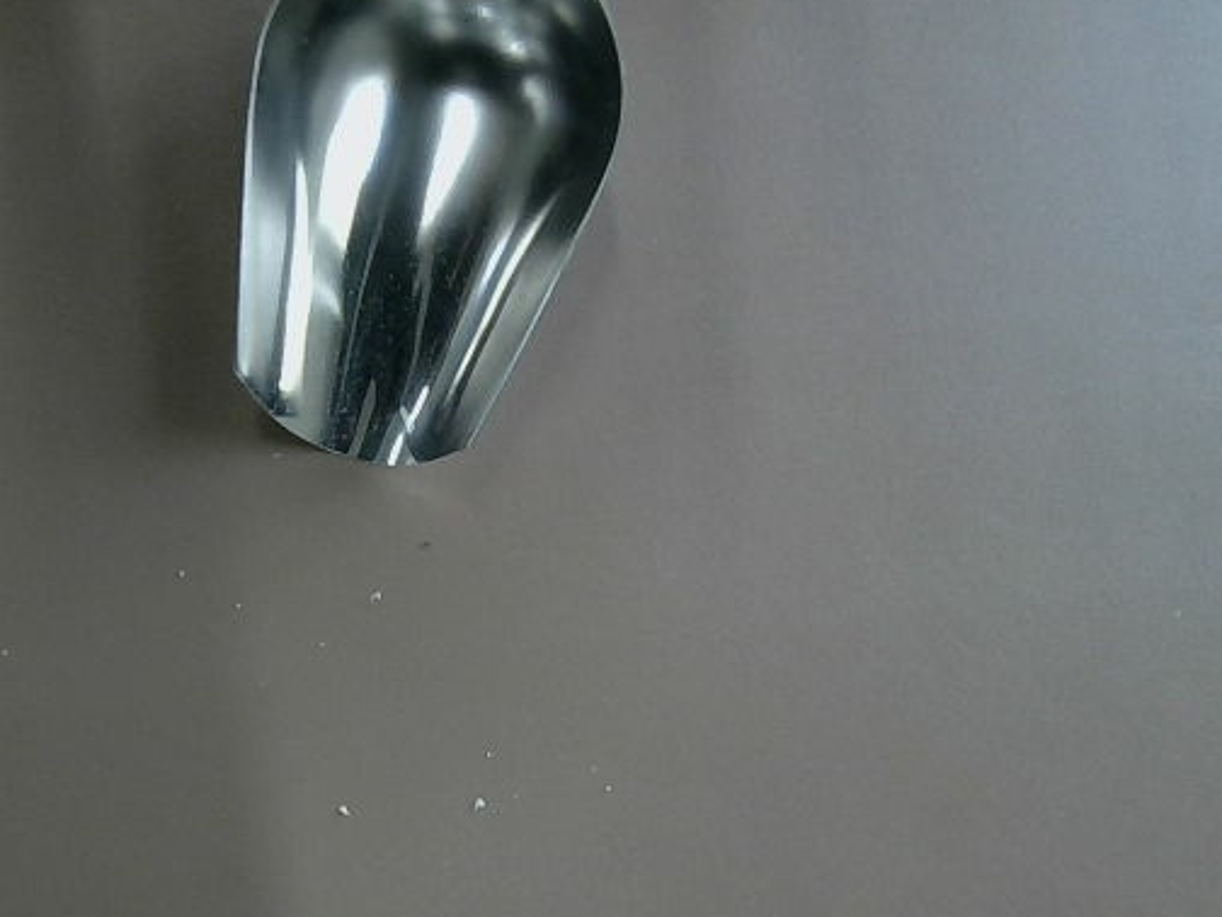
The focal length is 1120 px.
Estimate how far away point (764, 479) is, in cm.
33.6
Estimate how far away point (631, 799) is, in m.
0.331
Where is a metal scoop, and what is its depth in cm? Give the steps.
Position in the image: (425, 175)
Edges: (244, 169), (594, 196)
Span in pixels = sqrt((594 - 244)^2 + (196 - 169)^2) = 351 px
Actual span: about 9.4 cm
Distance = focal length * actual span / span in pixels = 1120 * 9.4 / 351 = 30.0 cm
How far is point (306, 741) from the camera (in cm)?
32.5
